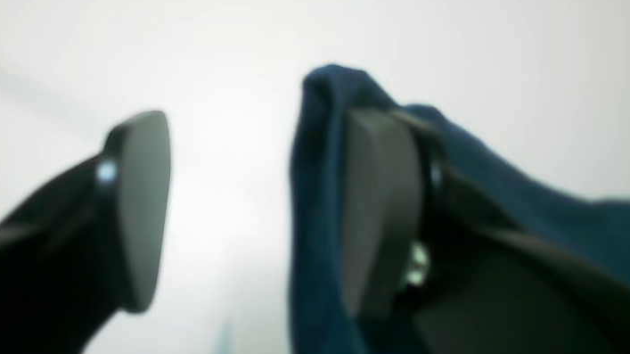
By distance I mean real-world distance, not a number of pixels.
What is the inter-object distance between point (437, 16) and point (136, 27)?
0.494ft

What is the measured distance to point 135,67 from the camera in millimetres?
232

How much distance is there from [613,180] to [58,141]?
252mm

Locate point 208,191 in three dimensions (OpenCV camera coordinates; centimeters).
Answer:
(-4.8, 0.6, 21.5)

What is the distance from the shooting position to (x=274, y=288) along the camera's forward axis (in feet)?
0.673

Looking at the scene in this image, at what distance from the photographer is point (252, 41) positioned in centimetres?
23.8

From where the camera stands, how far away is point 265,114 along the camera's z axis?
0.744 ft

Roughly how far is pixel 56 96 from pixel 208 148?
8.3 centimetres

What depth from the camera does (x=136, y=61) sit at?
0.763ft

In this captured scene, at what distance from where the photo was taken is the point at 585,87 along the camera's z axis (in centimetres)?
23.9

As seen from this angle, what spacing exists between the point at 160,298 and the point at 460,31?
18.8cm

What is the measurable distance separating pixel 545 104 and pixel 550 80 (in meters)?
0.013

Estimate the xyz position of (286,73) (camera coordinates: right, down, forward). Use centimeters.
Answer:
(-1.4, -5.0, 23.3)

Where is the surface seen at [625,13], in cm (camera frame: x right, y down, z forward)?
(14.9, -7.9, 25.1)

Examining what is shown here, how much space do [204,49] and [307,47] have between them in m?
0.051

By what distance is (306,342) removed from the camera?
194 mm

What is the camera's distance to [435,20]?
245mm

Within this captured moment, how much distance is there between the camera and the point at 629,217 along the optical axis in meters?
0.213
